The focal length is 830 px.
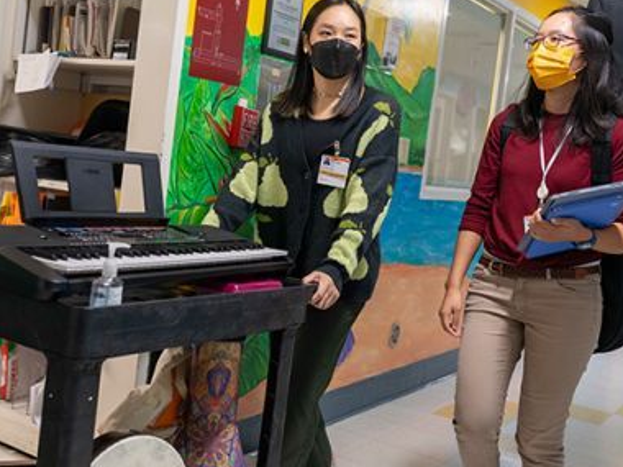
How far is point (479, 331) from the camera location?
7.50ft

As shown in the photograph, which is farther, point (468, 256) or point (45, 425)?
point (468, 256)

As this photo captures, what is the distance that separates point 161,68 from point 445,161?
8.06 feet

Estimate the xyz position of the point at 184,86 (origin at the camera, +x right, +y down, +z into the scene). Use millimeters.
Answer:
(-408, -473, 2671)

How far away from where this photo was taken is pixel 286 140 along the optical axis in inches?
93.1

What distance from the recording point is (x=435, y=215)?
4560mm

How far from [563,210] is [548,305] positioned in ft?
1.11

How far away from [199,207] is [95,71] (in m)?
0.91

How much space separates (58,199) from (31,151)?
4.66 feet

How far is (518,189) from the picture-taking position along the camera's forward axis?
2.25 m

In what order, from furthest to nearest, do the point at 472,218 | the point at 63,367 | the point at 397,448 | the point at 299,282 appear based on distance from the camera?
the point at 397,448 → the point at 472,218 → the point at 299,282 → the point at 63,367

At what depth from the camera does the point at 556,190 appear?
7.15 ft

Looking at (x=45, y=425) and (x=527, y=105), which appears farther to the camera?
(x=527, y=105)

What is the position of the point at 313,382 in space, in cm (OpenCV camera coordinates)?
(1, 43, 235)

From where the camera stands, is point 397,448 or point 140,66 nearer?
point 140,66

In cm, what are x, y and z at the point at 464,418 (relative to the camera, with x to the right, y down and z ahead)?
(43, 52, 230)

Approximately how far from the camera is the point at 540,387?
2.20 m

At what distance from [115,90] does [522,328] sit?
1939 millimetres

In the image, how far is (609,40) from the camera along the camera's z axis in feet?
7.25

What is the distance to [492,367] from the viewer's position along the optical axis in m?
2.27

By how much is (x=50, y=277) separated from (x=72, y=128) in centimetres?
214

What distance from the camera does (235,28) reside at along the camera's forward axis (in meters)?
2.82

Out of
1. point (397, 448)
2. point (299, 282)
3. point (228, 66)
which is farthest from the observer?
point (397, 448)
